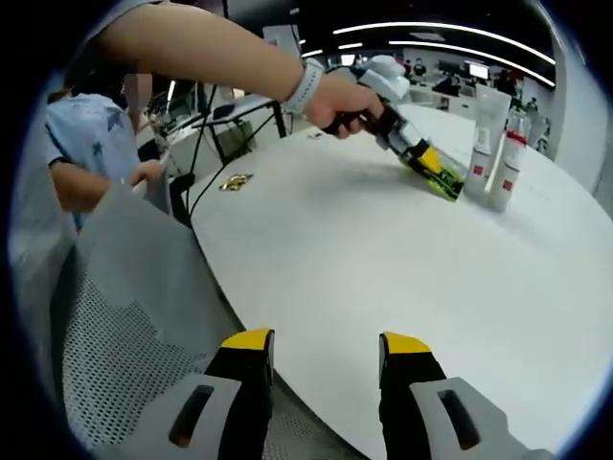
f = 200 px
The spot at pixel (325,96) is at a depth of 190mm.
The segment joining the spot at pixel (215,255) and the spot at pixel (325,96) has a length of 246mm.
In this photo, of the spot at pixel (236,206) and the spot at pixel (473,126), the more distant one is the spot at pixel (473,126).
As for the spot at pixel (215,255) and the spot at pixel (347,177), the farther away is the spot at pixel (347,177).
